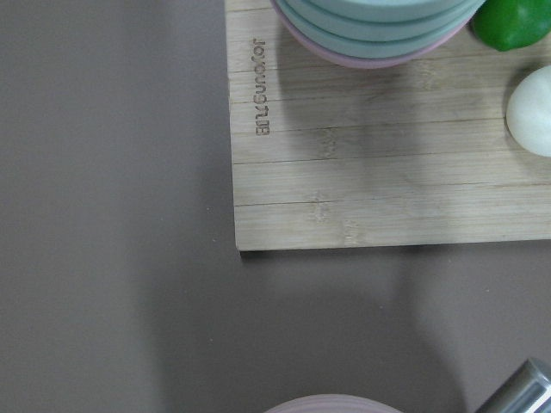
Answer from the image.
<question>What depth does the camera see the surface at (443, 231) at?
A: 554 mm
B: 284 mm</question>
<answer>B</answer>
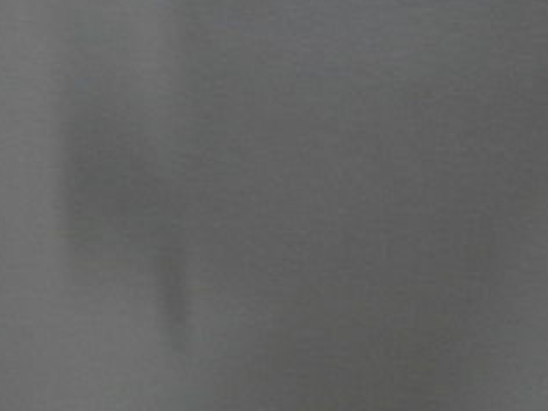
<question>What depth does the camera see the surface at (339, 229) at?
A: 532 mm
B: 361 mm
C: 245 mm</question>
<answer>C</answer>
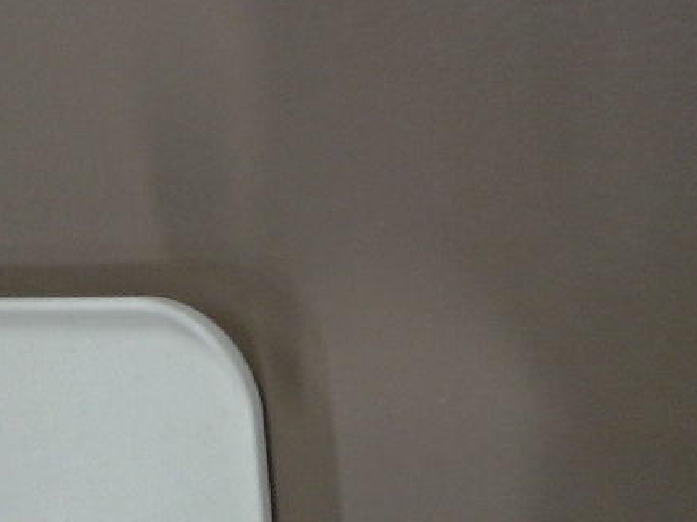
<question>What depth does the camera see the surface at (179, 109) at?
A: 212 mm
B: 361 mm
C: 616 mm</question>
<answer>A</answer>
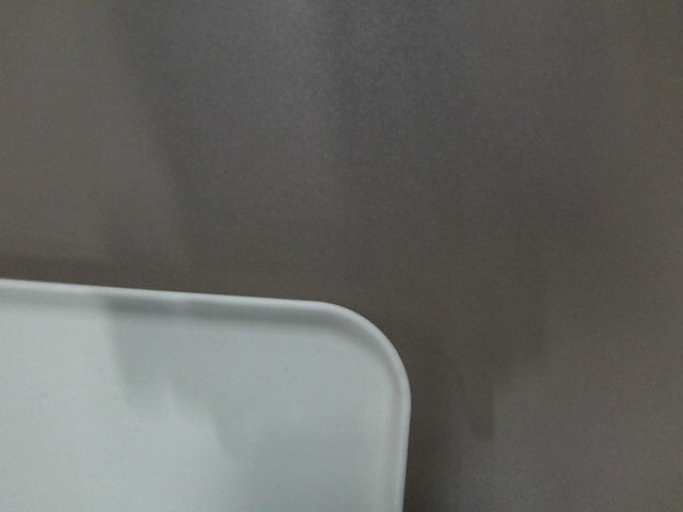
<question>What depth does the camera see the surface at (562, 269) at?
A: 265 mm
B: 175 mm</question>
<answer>B</answer>
